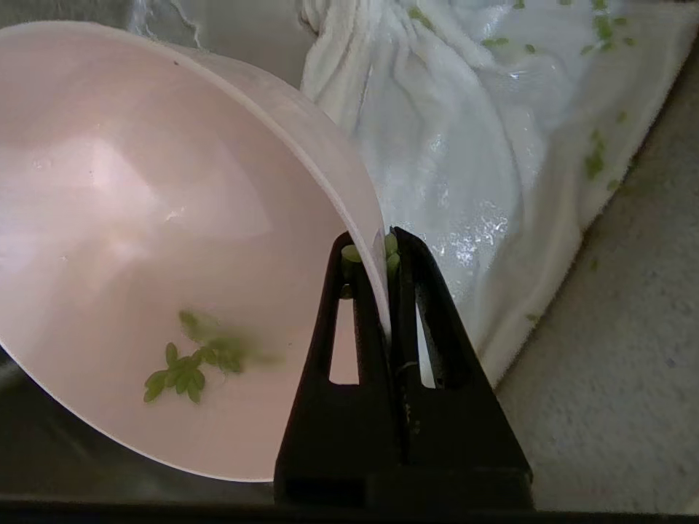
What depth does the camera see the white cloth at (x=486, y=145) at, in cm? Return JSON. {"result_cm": 33.7}
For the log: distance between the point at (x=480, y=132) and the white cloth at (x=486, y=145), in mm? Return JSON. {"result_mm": 10}
